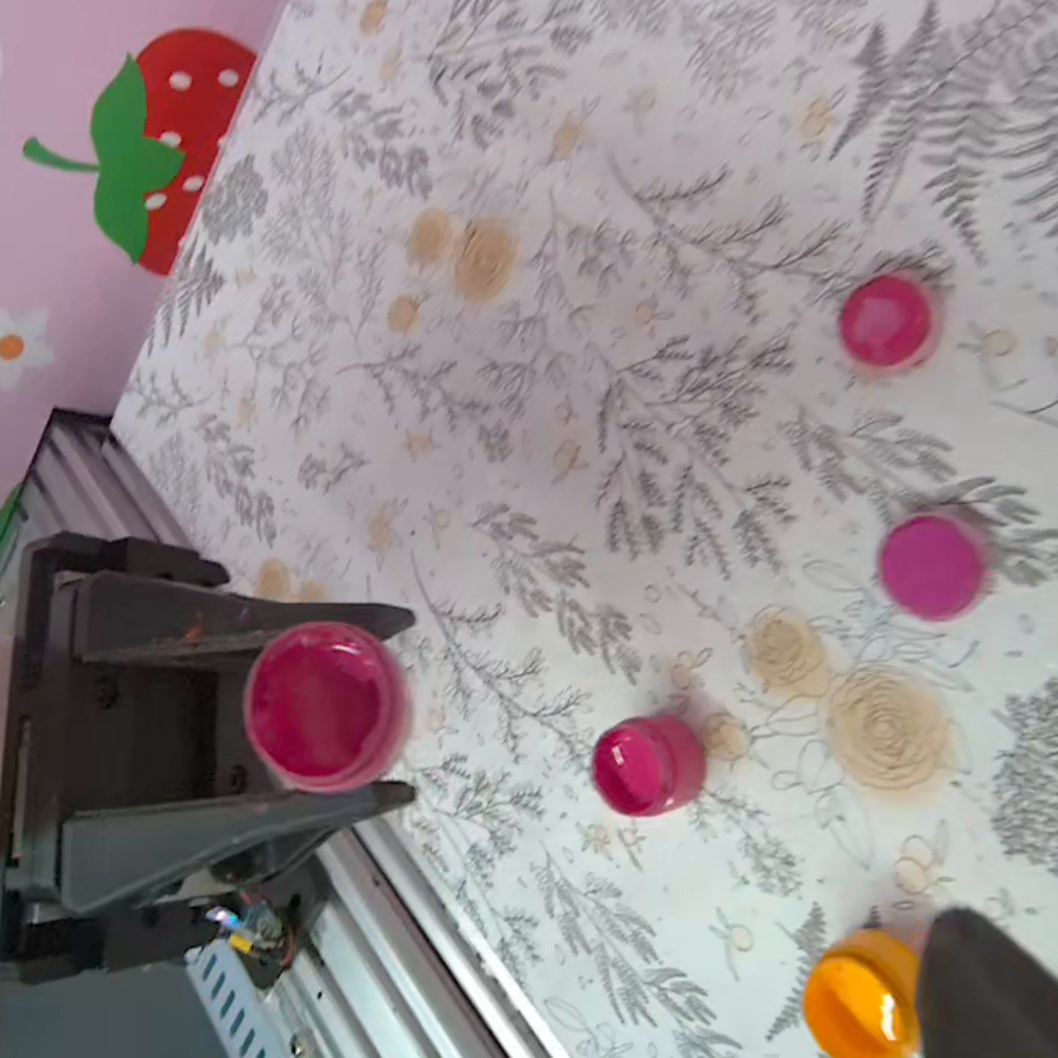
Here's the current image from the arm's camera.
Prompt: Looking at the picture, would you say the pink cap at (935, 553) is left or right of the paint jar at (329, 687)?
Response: right

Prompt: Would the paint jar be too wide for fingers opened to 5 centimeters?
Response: no

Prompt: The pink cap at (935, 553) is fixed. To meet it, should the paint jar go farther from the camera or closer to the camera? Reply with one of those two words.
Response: farther

